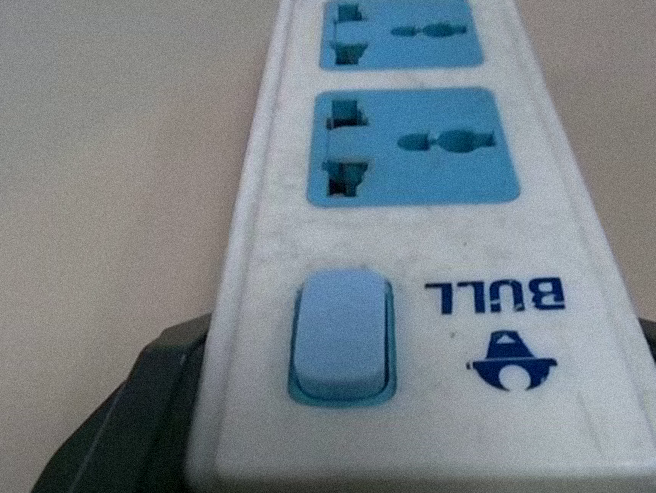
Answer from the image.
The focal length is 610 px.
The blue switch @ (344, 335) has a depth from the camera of 7 centimeters.
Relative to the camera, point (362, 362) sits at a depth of 7 centimeters.
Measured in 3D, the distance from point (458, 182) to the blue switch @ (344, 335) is 4 centimeters.
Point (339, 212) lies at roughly 9 centimeters from the camera.
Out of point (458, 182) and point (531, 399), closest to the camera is point (531, 399).
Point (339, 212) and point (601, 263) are 4 centimeters apart.
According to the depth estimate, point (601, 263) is 8 centimeters from the camera.
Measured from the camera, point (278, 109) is 12 centimeters away.
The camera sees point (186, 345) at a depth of 8 centimeters.
